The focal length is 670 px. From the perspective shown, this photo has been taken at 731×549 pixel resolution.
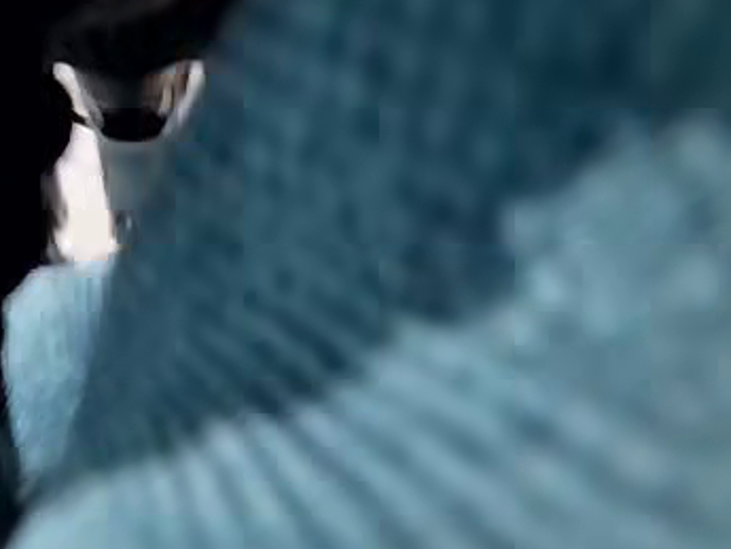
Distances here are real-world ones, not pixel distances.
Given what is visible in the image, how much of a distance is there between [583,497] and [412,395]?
0.045ft

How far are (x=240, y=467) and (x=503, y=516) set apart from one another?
2.1cm

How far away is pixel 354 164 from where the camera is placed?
0.064 m

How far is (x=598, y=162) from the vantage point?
0.058m

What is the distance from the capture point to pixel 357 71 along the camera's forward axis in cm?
6.3

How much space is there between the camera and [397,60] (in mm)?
62

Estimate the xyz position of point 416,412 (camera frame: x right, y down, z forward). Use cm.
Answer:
(0.4, 1.1, 5.4)

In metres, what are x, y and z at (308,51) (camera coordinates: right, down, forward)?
(-0.006, -0.020, 0.065)

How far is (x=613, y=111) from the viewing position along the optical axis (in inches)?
2.21

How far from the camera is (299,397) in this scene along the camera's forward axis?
57mm

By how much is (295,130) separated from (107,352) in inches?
1.16

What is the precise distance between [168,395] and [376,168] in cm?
2.8

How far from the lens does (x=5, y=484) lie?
77 mm

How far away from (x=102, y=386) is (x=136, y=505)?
0.016 meters

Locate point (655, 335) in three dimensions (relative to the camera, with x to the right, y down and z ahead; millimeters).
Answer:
(20, 5, 53)

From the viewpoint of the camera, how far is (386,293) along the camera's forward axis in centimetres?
5.8

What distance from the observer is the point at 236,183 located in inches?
2.47
